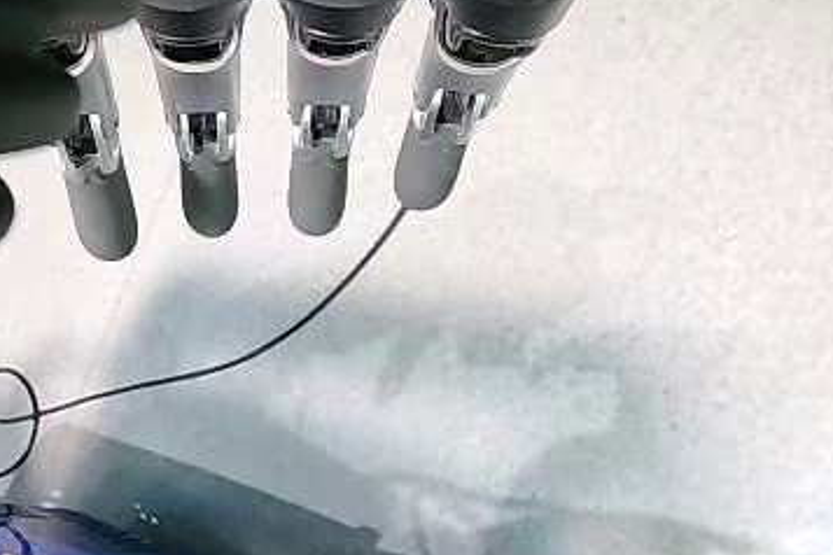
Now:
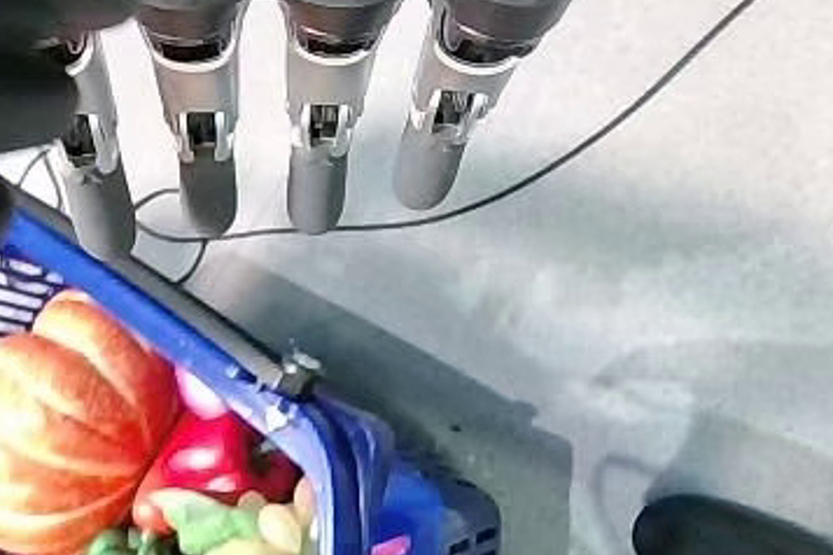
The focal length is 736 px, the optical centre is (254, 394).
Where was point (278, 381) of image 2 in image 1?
out of view
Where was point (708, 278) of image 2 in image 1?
[491, 375]
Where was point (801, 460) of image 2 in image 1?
[620, 535]
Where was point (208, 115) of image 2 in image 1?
on the gripper
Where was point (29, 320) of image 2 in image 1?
out of view
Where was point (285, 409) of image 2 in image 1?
out of view
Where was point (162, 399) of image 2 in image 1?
out of view
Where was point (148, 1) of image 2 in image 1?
on the gripper
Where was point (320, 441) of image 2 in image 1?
out of view
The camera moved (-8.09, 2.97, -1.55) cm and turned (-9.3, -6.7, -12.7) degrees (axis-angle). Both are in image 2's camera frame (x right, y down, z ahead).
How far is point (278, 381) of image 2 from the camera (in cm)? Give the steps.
Same point in image 1: out of view, so can't triangulate
Estimated depth ≈ 29.1 cm
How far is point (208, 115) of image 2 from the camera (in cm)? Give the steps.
Same point in image 1: it moves with the camera, so can't triangulate
Estimated depth ≈ 14.4 cm
